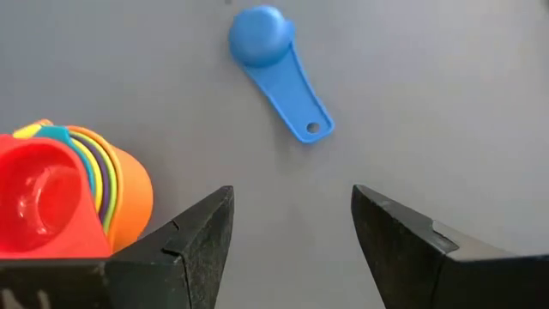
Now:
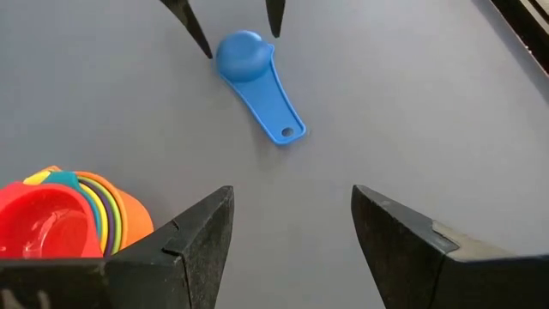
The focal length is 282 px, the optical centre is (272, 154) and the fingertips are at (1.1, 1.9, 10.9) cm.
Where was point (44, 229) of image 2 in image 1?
[38, 185]
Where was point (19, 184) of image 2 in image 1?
[8, 137]
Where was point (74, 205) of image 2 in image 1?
[66, 161]
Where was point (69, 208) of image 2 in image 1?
[61, 164]
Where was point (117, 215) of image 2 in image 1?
[111, 173]
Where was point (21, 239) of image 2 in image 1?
[15, 194]
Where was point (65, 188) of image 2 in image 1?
[57, 143]
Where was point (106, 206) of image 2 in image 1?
[100, 163]
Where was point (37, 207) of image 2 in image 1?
[29, 161]
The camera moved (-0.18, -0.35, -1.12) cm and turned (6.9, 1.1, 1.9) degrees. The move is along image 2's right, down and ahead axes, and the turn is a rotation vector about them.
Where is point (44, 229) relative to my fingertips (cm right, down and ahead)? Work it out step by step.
Same point in image 1: (38, 185)
Lens distortion: small
With the camera's turn undone = (38, 185) rotated by (-6.9, -1.1, -1.9) degrees = (25, 229)
Parallax in x = 25 − 44 = -19 px
Pixels from centre = 25 − 272 = -247 px
Depth = (focal length × move right − pixels from centre × move ahead) / parallax = (282 × (-0.18) − (-247) × (-1.12)) / (-19) = (-50.76 − 276.64) / (-19) = -327.4 / (-19) = 17.2 cm
Right of the camera ≈ -14.1 cm
Down from the camera ≈ 4.6 cm
From the fingertips = (right, down, depth) − fingertips = (-14.1, 4.6, 17.2) − (1.1, 1.9, 10.9) = (-15.2, 2.7, 6.3) cm
Between the fingers? no
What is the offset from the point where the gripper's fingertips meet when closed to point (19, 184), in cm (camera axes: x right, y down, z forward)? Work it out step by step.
Same point in image 1: (8, 137)
Lens distortion: small
With the camera's turn undone = (8, 137) rotated by (-6.9, -1.1, -1.9) degrees = (-3, 180)
Parallax in x = -3 − 19 = -22 px
Pixels from centre = -3 − 272 = -275 px
Depth = (focal length × move right − pixels from centre × move ahead) / parallax = (282 × (-0.18) − (-275) × (-1.12)) / (-22) = (-50.76 − 308) / (-22) = -358.76 / (-22) = 16.3 cm
Right of the camera ≈ -14.8 cm
Down from the camera ≈ 1.8 cm
From the fingertips = (right, down, depth) − fingertips = (-14.8, 1.8, 16.3) − (1.1, 1.9, 10.9) = (-15.9, -0.1, 5.4) cm
Between the fingers? no
